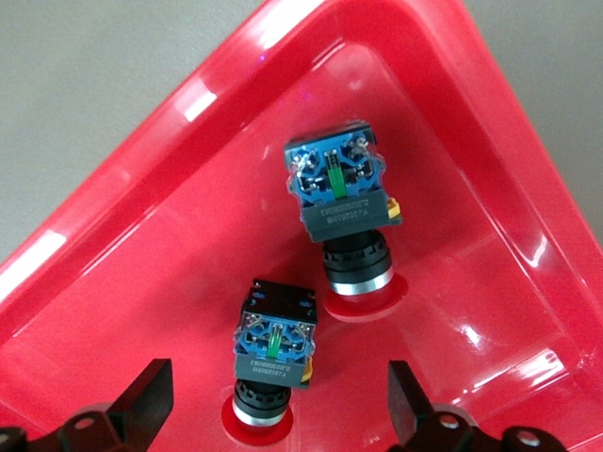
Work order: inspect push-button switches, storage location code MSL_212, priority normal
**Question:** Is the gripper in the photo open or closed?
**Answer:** The gripper is open, with a wide gap between its jaws.

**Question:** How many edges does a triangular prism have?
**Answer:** Nine edges

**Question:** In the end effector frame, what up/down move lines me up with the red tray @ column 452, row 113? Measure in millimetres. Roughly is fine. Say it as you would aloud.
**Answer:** one hundred eight millimetres up

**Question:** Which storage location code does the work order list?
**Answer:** MSL_212

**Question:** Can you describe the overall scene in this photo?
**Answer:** A shiny red tray sits on a grey surface, holding two electrical push-button switches with blue, black and grey bodies and red button heads. The two dark jaws of a gripper reach in from the bottom edge of the view.

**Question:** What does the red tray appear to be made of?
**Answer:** Glossy plastic

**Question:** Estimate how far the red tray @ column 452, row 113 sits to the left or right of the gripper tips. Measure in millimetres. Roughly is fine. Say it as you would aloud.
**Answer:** sixty-six millimetres right

